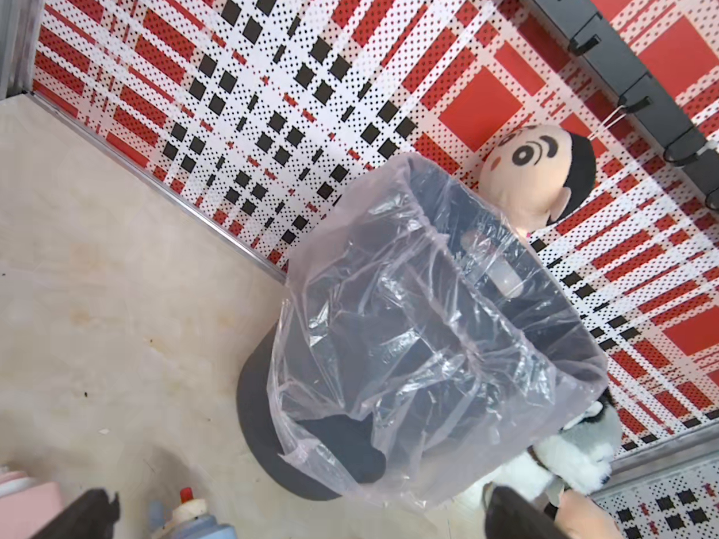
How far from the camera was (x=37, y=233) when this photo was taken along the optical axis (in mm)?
367

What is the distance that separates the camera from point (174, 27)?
0.474 m

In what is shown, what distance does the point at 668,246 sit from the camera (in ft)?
2.005

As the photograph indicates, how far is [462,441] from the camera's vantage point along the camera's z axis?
27.3 cm

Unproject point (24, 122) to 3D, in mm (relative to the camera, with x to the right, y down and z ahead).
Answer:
(-427, -176, 440)

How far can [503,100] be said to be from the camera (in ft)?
1.691

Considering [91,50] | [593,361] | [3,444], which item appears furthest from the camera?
[91,50]

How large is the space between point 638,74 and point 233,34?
446 mm

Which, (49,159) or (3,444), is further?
(49,159)

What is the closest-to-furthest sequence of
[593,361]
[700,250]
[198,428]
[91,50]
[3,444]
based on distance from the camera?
[3,444], [593,361], [198,428], [91,50], [700,250]

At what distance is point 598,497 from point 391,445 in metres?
0.794

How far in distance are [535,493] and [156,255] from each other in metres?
0.606

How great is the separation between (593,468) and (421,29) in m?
0.540

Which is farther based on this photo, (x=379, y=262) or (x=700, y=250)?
(x=700, y=250)

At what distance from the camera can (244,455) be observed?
38.4 cm

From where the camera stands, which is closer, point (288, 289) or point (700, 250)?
point (288, 289)

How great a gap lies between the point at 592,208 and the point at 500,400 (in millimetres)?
426

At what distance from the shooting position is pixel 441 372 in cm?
26.0

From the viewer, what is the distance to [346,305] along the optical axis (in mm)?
275

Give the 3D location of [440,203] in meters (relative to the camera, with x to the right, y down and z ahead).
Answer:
(0.079, -0.062, 0.424)

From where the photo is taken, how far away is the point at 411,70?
500 millimetres

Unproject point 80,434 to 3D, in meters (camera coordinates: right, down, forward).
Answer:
(-0.236, 0.131, 0.289)

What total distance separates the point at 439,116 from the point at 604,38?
0.168 meters
